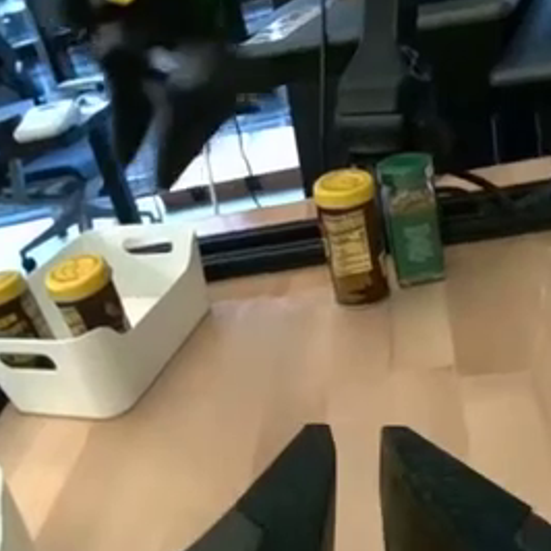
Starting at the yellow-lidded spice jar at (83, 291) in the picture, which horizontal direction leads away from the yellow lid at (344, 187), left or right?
left
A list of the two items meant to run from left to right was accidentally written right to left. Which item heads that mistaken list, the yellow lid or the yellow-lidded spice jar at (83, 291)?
the yellow lid
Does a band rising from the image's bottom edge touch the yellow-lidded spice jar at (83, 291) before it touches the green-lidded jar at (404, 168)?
yes
